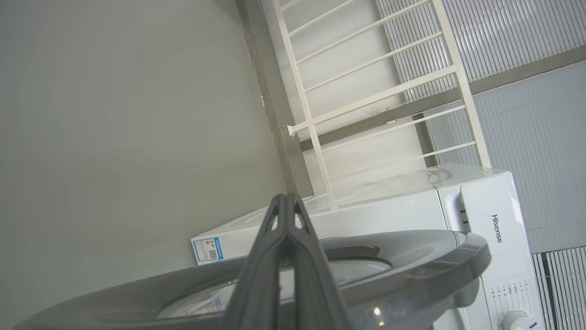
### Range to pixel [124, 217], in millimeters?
Close to 518 millimeters.

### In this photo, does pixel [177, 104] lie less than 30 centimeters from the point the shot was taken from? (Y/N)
N.

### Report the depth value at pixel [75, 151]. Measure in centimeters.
Approximately 46.6 centimeters.

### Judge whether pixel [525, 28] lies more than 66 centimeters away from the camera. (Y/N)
Y.

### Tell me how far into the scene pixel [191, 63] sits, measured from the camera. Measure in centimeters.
Somewhere near 86.2 centimeters.

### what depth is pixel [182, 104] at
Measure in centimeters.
76.9 centimeters or so.

